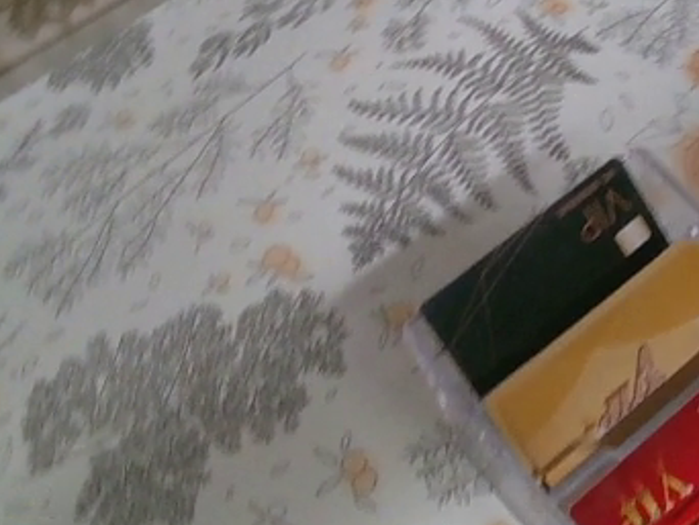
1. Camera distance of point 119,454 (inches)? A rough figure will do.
12 in
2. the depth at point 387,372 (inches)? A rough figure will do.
12 in
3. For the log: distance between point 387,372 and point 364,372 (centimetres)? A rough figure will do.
1 cm
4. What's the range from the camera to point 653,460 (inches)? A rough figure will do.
9 in
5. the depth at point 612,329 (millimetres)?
239 mm
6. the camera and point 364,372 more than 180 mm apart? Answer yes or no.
Yes
